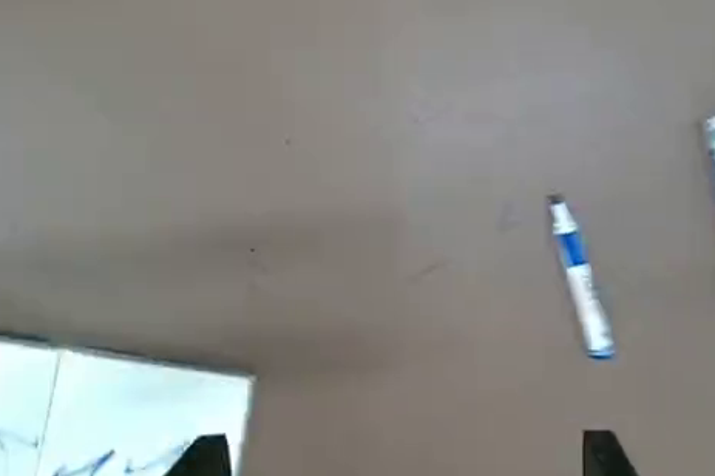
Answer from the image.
What's the depth to the page located at x=2, y=377? Roughly is fine.

17 inches

How much up or down, in gripper terms, separates the jaws' aim from the white-and-blue booklet located at x=64, y=435? Roughly is fine.

5 inches down

Is the gripper currently to the right of the page located at x=2, y=377, so that it must move left? (Y/N)

Y

Moving forward 16 inches along where it's aimed, does the hand stay short of the marker located at x=599, y=342? (Y/N)

N

On which side, left or right, of the fingers is the marker located at x=599, y=342?

Right

how far do the fingers have to go forward to get to the white-and-blue booklet located at x=64, y=435
Roughly is fine.

11 inches

